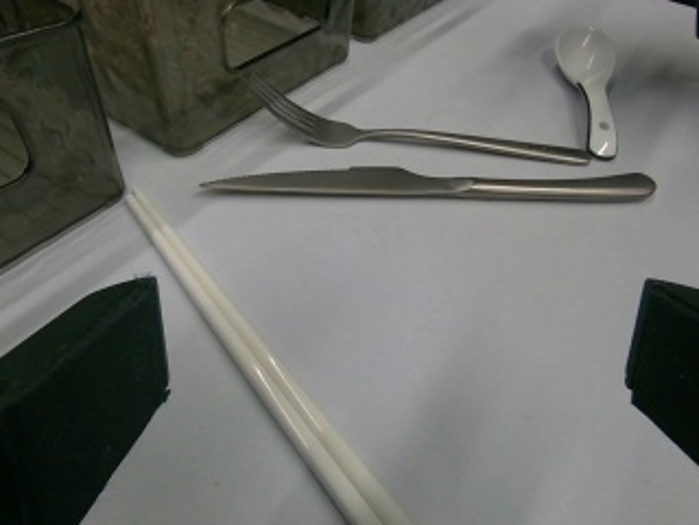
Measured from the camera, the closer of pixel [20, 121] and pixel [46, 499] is pixel [46, 499].
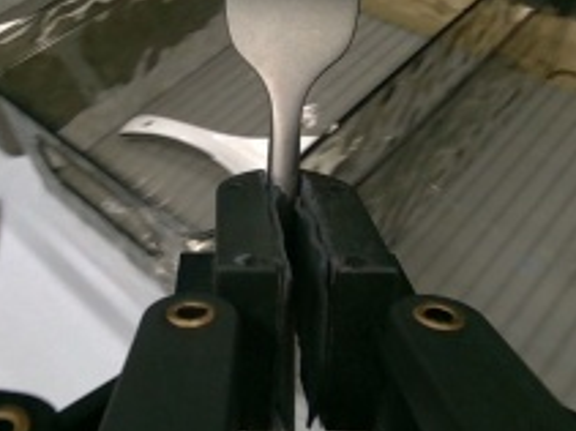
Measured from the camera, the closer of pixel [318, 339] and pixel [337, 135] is pixel [318, 339].
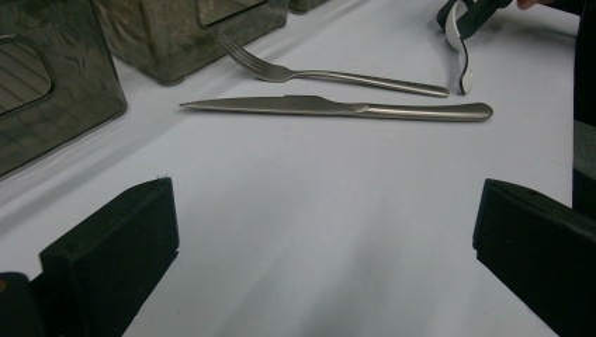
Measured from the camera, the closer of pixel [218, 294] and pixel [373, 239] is pixel [218, 294].
